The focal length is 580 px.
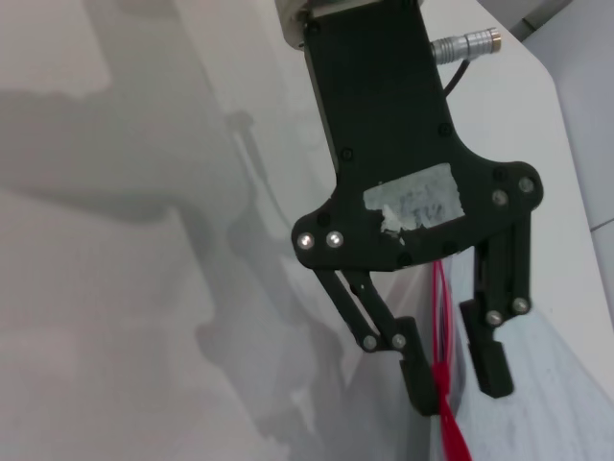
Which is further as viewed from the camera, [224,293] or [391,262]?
[224,293]

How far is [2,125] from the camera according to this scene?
234mm

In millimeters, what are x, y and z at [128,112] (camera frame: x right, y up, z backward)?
(-88, 56, -278)

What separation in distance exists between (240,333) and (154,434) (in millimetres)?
58

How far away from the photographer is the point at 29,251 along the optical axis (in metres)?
0.216

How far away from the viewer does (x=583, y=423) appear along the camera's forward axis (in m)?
0.382

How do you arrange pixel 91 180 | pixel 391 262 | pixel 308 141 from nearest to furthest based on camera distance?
pixel 391 262
pixel 91 180
pixel 308 141

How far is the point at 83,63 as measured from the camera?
276 mm

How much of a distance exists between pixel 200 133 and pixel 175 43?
6.0 cm

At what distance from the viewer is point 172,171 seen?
27.7cm

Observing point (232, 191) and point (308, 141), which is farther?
point (308, 141)

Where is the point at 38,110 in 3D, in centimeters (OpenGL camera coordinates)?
(-11.6, 5.1, -24.8)

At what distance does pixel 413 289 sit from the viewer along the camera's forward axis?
0.348m

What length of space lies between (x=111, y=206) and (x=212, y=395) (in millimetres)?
90

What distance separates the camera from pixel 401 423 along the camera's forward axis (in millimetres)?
290

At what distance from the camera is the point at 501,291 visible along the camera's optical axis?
7.26 inches

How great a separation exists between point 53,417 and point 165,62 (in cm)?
19.1
